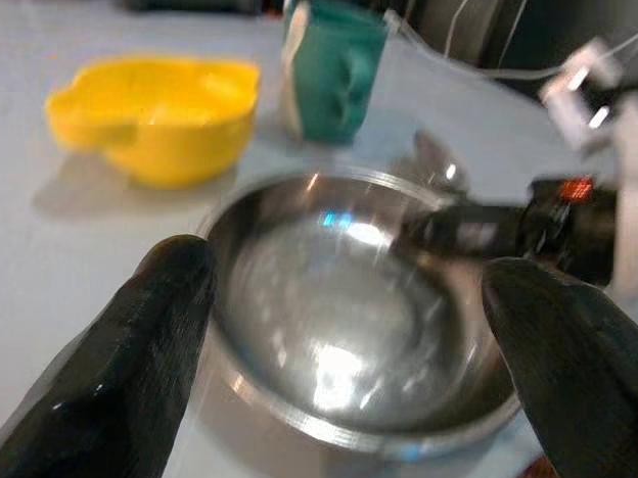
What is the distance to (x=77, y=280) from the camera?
0.648 ft

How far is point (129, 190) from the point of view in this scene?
0.838 ft

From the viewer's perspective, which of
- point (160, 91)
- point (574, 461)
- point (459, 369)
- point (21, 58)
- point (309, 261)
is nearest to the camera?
point (574, 461)

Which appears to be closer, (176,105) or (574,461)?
(574,461)

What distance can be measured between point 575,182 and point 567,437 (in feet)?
0.49

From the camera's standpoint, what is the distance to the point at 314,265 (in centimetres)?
22.3

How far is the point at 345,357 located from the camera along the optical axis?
0.19m

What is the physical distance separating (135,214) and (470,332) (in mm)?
193

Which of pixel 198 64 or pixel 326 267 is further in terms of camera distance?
pixel 198 64

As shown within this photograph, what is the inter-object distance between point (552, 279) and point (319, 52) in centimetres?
25.7

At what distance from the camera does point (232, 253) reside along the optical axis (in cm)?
20.4

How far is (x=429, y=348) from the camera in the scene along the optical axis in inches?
7.78

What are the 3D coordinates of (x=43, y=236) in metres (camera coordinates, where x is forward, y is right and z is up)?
(0.217, -0.144, 0.001)

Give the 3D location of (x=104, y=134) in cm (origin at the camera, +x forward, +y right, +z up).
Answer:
(21.2, -10.9, 5.3)

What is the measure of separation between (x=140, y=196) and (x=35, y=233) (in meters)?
0.06

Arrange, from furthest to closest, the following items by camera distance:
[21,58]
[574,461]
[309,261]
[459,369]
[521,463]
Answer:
1. [21,58]
2. [309,261]
3. [459,369]
4. [521,463]
5. [574,461]

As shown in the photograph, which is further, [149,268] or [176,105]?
[176,105]

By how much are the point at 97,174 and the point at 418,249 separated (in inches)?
8.08

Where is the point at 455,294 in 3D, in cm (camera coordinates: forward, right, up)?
(21.8, 7.2, -2.9)

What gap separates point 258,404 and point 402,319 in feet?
0.30

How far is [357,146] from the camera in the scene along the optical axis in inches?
14.24

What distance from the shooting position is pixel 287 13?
1.026ft

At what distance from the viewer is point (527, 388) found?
8.2 centimetres
